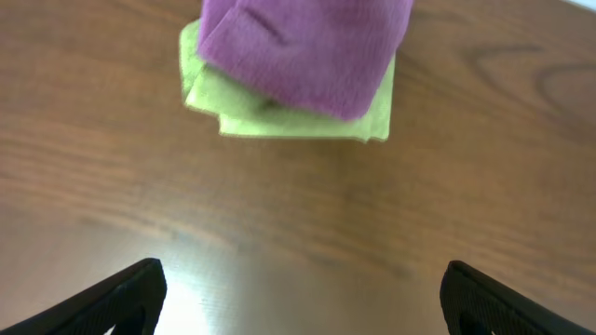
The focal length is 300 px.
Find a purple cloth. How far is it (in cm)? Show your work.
Location: (304, 49)
Edge pixels: (205, 60), (390, 60)
Size in the image = 390 - 205 = 185 px
Actual size ~ 14.0 cm
Distance from the camera = focal length * actual size / size in the image = 300 * 14.0 / 185 = 22.7 cm
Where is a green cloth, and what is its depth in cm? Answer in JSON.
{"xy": [253, 117], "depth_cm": 23.5}
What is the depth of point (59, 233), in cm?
26.0
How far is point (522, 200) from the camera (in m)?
0.341
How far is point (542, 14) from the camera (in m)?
0.346
